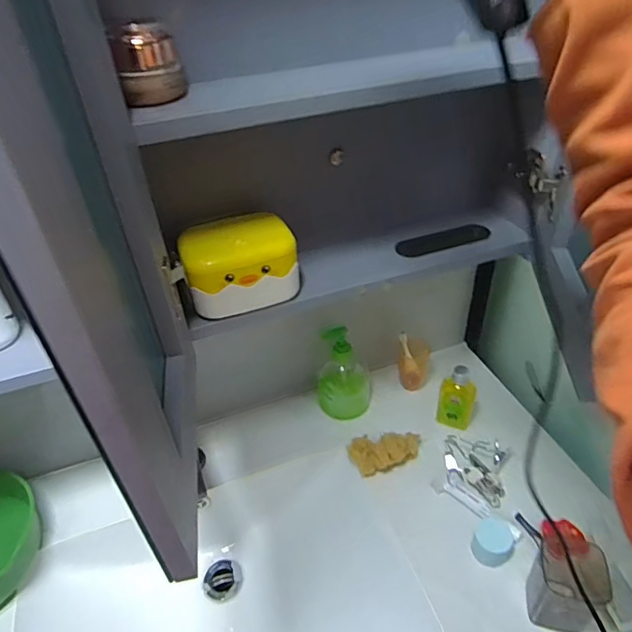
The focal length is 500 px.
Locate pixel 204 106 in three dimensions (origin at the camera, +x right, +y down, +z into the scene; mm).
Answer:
(-102, -191, 451)

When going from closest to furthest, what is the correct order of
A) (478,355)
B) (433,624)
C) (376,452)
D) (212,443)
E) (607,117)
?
(607,117)
(433,624)
(376,452)
(212,443)
(478,355)

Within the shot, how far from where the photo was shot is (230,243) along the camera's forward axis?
53.5 cm

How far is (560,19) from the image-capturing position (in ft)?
0.71

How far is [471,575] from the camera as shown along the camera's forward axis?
62.6 cm

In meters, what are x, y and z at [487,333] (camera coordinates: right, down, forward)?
(0.310, 0.031, 0.894)

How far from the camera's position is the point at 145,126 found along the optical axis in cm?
41.8

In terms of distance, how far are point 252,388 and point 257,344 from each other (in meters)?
0.08

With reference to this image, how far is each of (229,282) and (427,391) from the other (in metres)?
0.47

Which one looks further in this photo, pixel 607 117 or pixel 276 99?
pixel 276 99

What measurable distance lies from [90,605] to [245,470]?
0.27m

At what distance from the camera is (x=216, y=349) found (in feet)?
2.67

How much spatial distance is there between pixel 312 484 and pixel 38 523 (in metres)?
0.39

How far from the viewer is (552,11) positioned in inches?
8.61

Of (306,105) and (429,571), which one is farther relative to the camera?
(429,571)

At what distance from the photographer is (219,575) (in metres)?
0.78

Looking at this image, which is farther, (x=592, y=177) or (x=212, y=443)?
(x=212, y=443)

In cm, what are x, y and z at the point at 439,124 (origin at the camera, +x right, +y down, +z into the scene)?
(17.1, -26.5, 68.7)

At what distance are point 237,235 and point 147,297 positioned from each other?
0.14 m

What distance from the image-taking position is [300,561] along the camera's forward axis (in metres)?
0.75

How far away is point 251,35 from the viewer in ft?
1.57

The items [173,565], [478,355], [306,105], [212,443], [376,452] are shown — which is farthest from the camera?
[478,355]

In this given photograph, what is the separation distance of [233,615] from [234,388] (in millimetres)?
338
